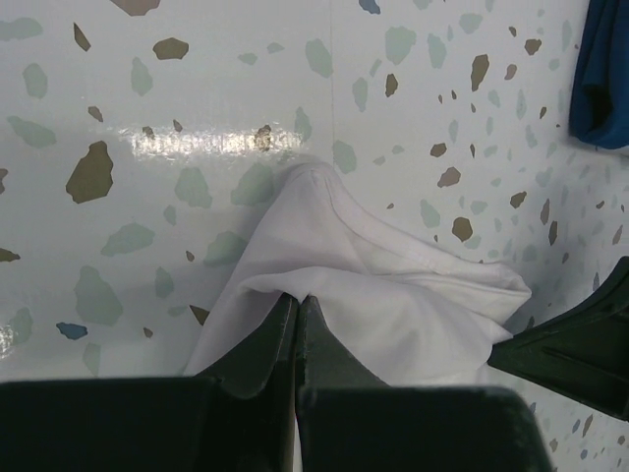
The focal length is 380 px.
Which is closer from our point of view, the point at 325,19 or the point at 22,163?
the point at 22,163

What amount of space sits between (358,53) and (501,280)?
0.185 meters

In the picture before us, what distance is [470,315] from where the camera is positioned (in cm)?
25.8

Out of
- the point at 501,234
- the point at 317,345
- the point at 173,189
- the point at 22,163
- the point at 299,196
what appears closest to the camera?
the point at 317,345

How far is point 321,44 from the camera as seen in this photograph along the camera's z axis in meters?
0.187

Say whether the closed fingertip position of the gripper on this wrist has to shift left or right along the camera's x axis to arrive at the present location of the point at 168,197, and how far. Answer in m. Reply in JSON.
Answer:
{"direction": "left", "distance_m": 0.057}

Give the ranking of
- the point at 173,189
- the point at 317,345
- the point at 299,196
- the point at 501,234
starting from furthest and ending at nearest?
1. the point at 501,234
2. the point at 299,196
3. the point at 173,189
4. the point at 317,345

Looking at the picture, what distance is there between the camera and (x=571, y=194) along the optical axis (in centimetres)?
32.1

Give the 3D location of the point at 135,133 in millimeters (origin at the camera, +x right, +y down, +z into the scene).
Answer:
(-75, -43, 154)

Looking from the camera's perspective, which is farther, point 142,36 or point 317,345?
point 142,36

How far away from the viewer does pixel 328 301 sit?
166 mm

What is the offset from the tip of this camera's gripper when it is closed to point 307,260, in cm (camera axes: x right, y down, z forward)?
(0.1, -1.4, 4.2)

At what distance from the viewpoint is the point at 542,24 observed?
0.267m

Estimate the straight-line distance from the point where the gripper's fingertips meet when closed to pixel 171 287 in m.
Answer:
0.063

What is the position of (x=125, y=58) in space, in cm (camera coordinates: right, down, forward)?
(-7.6, -7.0, 14.8)

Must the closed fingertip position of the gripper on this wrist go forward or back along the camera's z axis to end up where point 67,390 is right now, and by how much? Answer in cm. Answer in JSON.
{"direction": "back", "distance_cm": 11.5}

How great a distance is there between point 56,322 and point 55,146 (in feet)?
0.225

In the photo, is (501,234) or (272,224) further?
(501,234)

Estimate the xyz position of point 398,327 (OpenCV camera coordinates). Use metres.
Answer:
(0.043, 0.049, 0.213)

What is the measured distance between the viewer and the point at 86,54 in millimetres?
141

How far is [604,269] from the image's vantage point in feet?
1.230

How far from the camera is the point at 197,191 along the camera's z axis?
0.556 ft

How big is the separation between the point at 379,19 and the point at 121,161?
0.487 feet

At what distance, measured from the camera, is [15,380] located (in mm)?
152

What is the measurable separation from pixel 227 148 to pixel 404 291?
0.119 metres

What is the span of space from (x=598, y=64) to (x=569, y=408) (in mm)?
322

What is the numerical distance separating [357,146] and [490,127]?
0.111m
